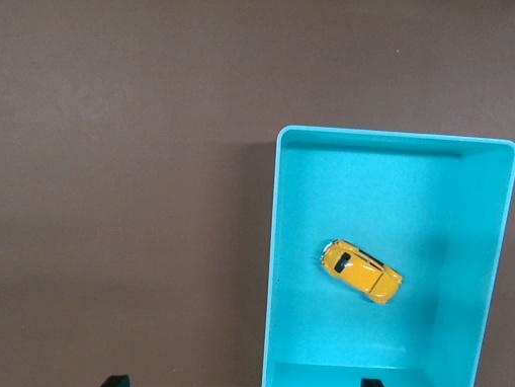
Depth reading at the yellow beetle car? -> Approximately 47.5 cm.
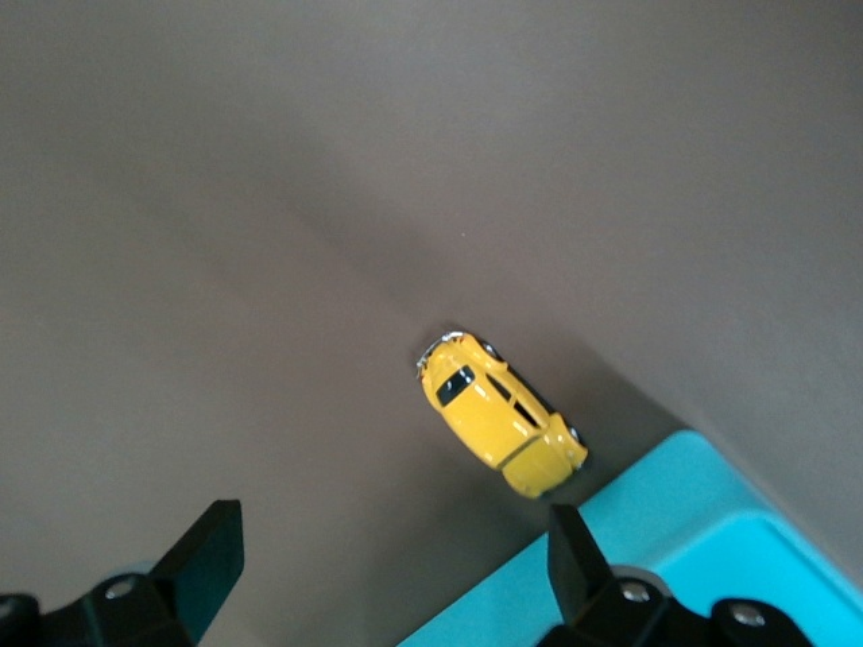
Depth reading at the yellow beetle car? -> Approximately 28.8 cm.
